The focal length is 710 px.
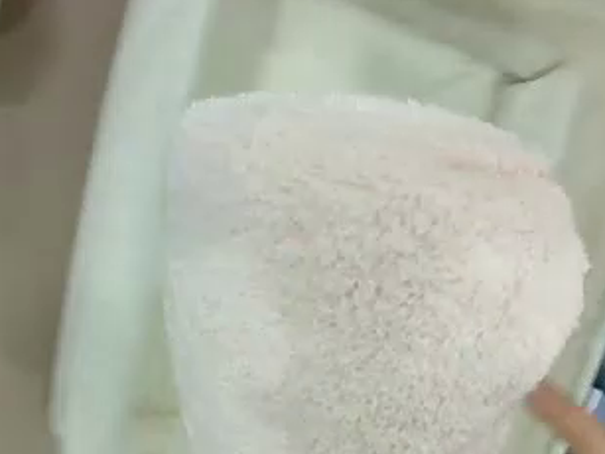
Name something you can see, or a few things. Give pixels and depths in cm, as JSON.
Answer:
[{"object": "pink towel", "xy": [365, 301], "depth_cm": 9.2}]

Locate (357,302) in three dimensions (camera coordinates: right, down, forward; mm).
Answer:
(7, 10, 92)

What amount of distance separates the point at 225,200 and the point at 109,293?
18.5 centimetres

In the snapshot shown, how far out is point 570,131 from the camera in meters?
0.351

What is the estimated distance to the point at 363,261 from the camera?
0.091 m

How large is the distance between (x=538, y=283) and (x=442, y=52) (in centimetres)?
29.1

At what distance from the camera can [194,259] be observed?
10.1cm

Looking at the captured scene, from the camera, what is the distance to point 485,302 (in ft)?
0.300

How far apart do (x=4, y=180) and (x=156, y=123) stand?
126mm

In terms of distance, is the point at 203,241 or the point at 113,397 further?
the point at 113,397

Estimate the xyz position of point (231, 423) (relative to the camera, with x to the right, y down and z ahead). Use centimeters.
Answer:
(-1.1, 2.8, 10.2)

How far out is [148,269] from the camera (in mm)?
234

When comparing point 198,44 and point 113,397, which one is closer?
point 198,44

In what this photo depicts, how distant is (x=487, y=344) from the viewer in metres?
0.092

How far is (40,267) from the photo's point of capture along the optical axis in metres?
0.332

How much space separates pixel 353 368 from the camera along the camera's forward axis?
0.094m

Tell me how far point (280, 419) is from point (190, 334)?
0.018m
